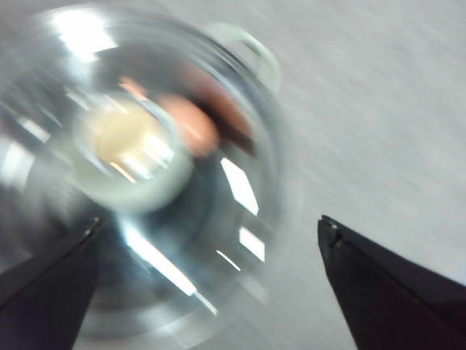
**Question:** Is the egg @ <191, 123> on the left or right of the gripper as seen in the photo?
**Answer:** I'm going with left.

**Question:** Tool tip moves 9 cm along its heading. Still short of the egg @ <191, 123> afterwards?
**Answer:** Yes

